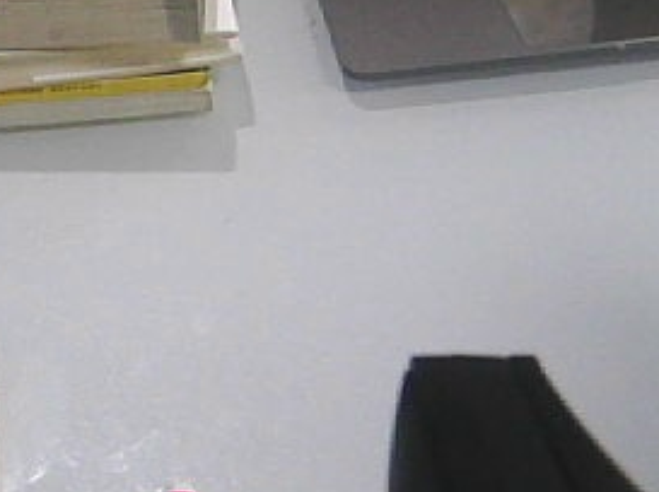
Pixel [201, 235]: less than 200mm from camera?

nope

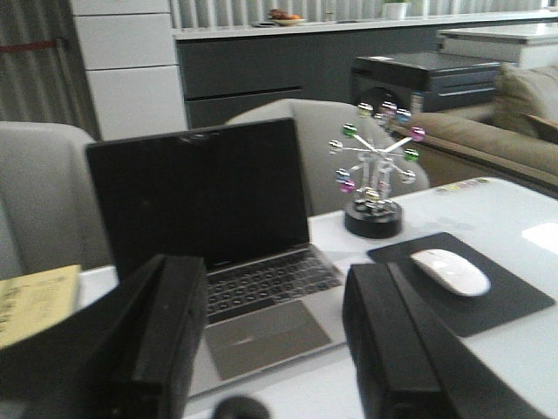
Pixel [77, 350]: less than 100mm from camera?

yep

